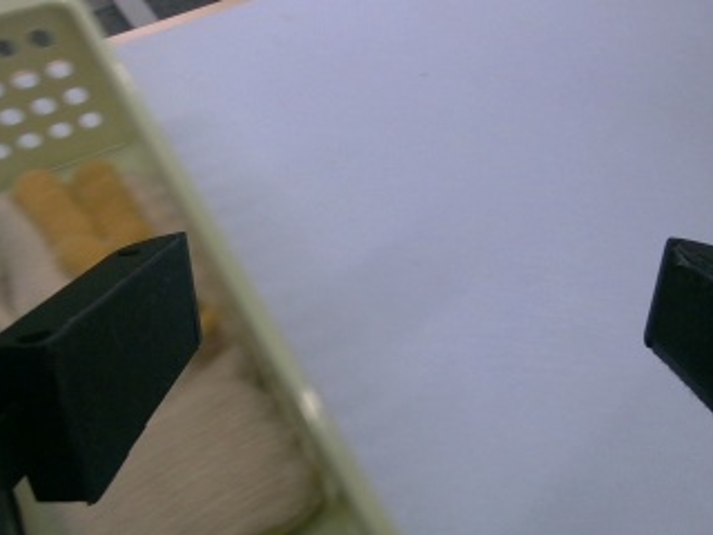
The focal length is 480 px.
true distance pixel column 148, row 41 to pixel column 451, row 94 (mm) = 204
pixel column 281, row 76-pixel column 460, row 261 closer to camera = pixel column 460, row 261
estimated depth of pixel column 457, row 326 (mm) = 233
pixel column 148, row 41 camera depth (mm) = 327
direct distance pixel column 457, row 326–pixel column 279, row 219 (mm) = 109
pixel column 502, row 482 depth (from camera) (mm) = 199
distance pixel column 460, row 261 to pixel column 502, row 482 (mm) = 107
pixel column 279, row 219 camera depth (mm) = 260
